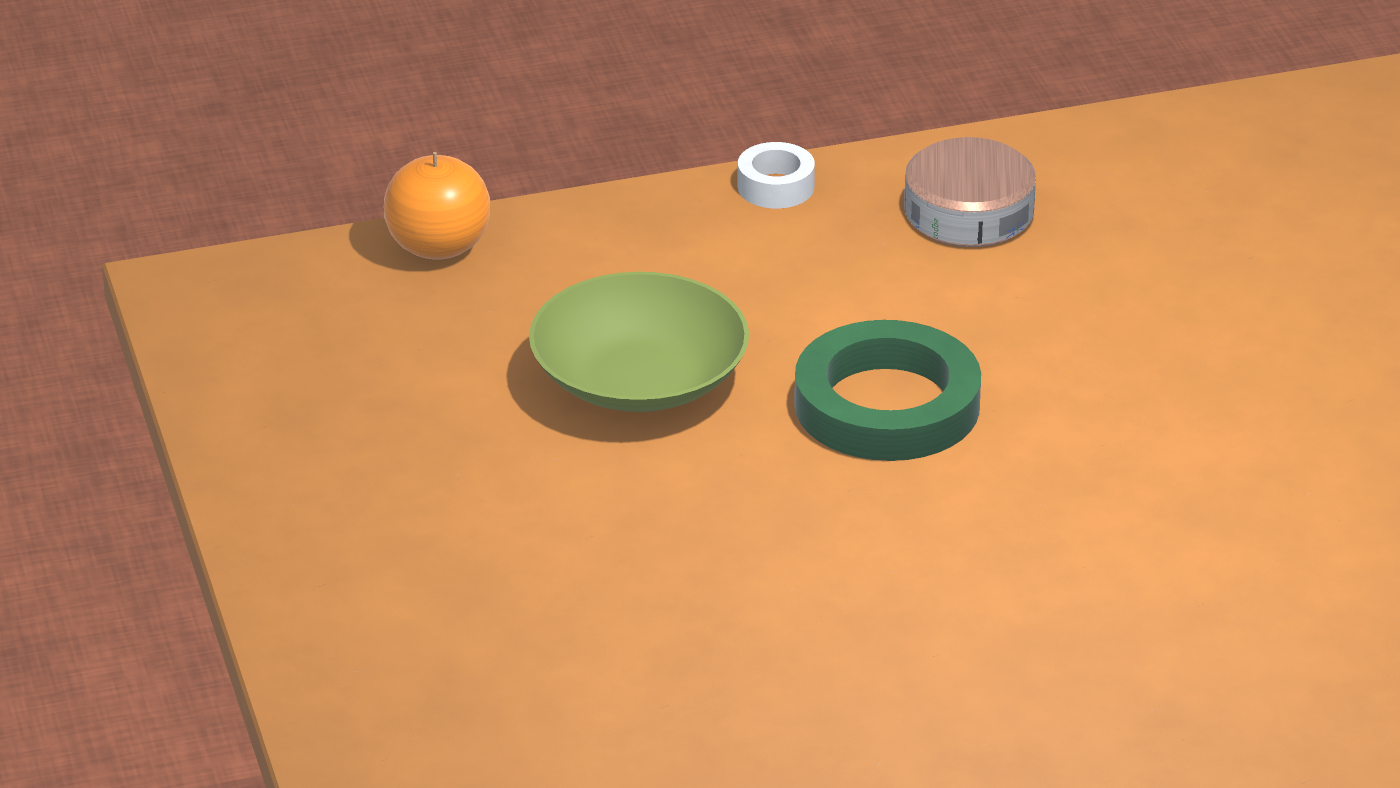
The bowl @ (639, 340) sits 9.6 feet from the camera.
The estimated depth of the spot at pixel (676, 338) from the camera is 9.6 feet.
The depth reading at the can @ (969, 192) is 9.9 feet.
